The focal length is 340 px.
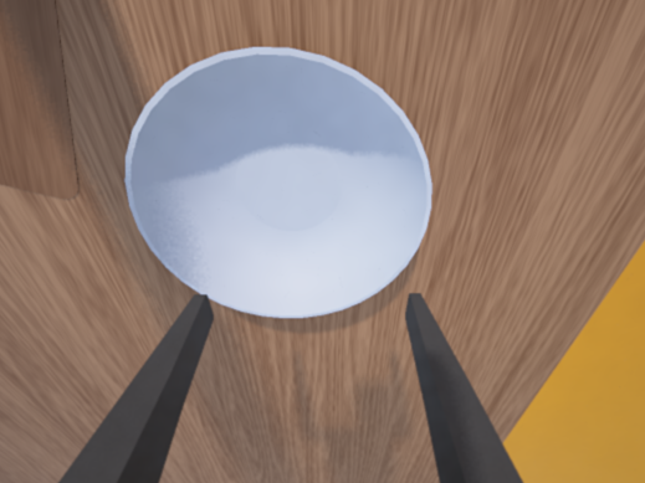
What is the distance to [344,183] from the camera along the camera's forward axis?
0.849ft

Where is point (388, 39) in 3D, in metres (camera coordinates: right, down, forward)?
(0.041, -0.121, 0.210)

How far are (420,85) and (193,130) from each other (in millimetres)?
148

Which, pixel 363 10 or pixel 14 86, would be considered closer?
pixel 363 10

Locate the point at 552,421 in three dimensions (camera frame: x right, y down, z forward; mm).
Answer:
(1265, 985, 1747)

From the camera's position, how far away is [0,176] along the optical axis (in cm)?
25.9

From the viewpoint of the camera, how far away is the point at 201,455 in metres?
0.525

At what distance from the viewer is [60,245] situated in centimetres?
29.4

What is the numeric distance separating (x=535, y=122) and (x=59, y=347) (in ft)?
1.596

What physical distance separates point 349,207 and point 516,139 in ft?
0.428

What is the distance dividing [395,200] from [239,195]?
4.62 inches

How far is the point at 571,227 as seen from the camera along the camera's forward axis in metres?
0.288

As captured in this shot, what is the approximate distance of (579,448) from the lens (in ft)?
6.438

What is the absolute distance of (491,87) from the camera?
225 millimetres

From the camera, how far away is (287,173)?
0.835 ft

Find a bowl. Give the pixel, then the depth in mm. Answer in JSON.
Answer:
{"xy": [279, 181], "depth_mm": 258}
